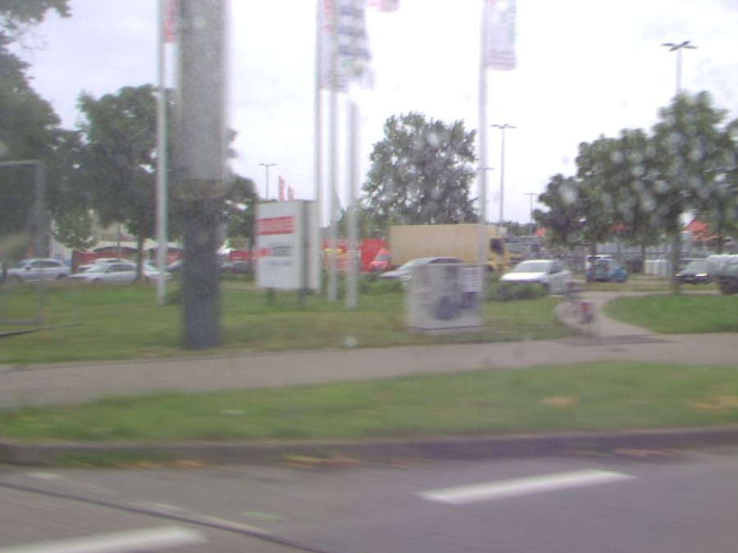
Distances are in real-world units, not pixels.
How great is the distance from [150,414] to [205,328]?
6.49 meters

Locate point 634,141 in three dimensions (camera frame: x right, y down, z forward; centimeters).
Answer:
(936, -460, 2744)

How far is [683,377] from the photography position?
863cm

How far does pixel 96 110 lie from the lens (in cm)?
3478

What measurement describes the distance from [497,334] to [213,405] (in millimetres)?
7857

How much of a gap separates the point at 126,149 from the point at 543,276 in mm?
17545

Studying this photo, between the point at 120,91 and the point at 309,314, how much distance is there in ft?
77.1

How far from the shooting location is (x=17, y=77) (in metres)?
39.5

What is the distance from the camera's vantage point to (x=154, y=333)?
1475 centimetres

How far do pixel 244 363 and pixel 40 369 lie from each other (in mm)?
2548

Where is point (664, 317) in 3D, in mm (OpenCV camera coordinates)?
(6739, 921, 17741)

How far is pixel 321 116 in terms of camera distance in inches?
1092

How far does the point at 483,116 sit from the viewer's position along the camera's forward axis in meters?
24.0

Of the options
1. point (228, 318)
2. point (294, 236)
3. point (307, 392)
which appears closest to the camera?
point (307, 392)

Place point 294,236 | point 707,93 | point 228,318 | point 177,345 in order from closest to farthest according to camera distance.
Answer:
point 177,345
point 228,318
point 294,236
point 707,93

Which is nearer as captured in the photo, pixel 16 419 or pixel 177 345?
pixel 16 419

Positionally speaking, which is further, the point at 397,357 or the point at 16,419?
the point at 397,357

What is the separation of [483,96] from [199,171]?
14.2 metres

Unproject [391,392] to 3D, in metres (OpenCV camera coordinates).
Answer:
(0.24, 1.13, 8.30)

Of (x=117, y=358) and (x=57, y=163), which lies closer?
(x=117, y=358)

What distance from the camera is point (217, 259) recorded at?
1390 cm

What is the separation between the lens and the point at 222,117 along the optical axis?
11.6m

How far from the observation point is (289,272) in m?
19.7
